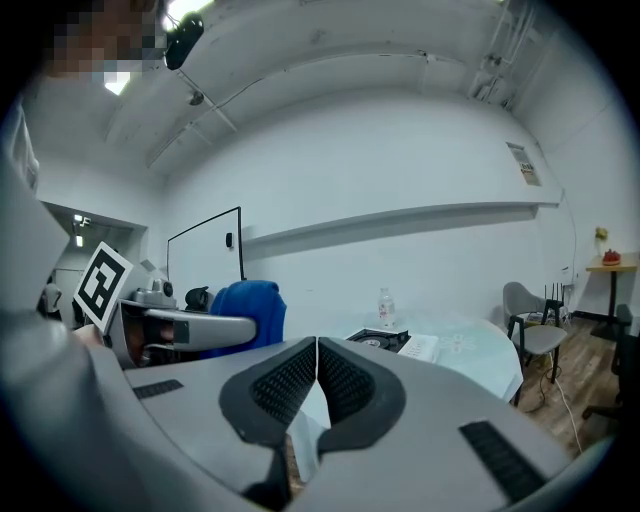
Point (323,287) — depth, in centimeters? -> 118.3 centimeters
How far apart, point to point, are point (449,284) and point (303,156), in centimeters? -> 158.5 centimeters
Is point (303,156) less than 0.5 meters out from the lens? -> No
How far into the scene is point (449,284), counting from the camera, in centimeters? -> 96.1 centimeters
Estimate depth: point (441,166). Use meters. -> 0.899 meters
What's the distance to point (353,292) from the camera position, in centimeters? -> 113.1 centimeters
